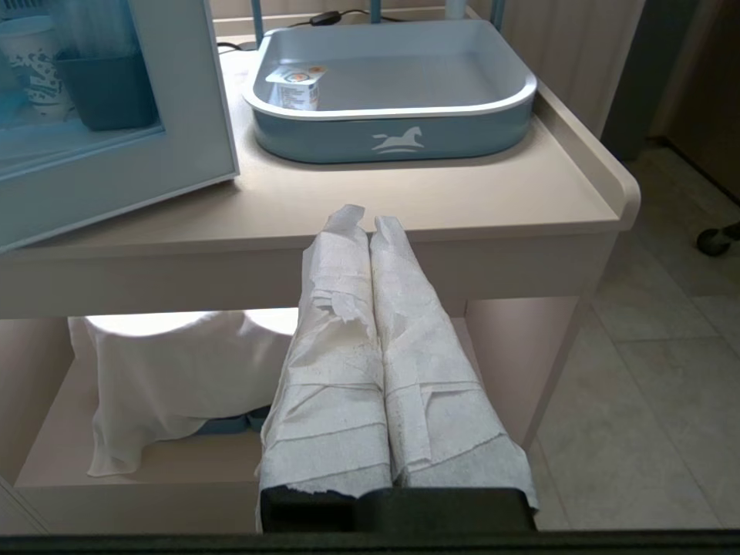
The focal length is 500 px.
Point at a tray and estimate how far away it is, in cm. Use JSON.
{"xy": [395, 131], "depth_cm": 53.4}
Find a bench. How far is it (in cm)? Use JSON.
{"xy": [445, 208], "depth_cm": 48.1}
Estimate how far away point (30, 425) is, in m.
0.868
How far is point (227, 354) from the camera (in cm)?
74.7
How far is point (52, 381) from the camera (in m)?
0.937
